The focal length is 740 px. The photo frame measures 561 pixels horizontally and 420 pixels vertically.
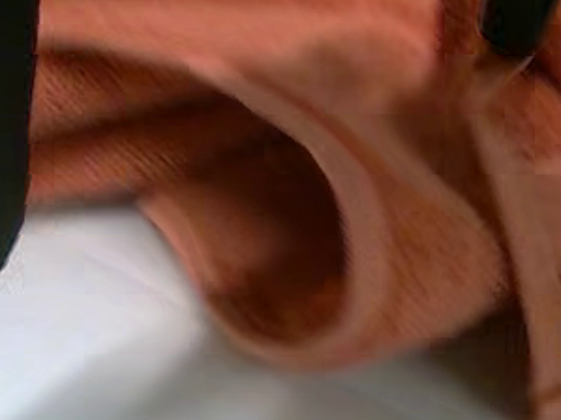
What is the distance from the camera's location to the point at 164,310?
17.4 centimetres

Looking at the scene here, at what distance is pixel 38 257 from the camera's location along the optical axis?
0.182m

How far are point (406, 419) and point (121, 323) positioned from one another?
0.218 feet

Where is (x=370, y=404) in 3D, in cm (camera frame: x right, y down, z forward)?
(1.9, 4.2, 15.9)

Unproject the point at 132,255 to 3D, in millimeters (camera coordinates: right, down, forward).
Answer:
(-37, 11, 187)

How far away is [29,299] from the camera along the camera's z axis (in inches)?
6.74

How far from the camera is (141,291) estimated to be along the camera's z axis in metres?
0.178

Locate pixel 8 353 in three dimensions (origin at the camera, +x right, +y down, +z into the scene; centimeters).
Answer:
(-5.7, 3.0, 15.8)

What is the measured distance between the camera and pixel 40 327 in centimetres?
16.5

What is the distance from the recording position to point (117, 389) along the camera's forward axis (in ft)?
0.505

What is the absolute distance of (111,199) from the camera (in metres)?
0.203

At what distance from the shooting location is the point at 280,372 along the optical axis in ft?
0.535

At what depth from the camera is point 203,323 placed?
0.172 meters
